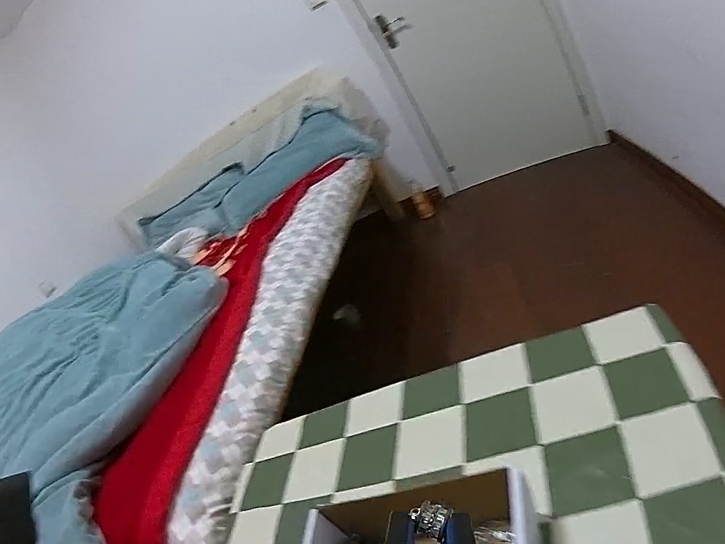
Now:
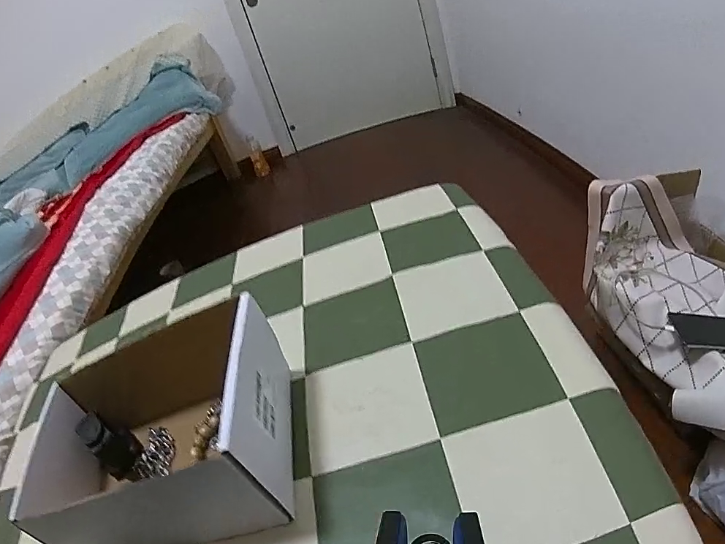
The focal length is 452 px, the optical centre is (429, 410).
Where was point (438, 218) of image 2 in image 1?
[650, 355]
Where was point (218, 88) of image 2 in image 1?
[372, 130]
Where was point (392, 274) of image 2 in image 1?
[617, 422]
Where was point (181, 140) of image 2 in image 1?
[348, 189]
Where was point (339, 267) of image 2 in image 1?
[566, 403]
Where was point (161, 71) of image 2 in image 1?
[312, 114]
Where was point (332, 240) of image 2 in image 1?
[557, 370]
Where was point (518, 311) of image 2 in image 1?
[722, 473]
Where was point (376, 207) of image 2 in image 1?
[588, 331]
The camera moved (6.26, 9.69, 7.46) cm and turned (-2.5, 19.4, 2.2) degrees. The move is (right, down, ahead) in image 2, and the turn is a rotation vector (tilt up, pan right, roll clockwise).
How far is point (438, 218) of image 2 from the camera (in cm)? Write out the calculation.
Match in image 1: (650, 355)
Lens distortion: too large to triangulate
Depth ≈ 39.4 cm
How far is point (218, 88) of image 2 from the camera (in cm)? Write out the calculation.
Match in image 1: (372, 130)
Lens distortion: too large to triangulate
Depth ≈ 153.9 cm
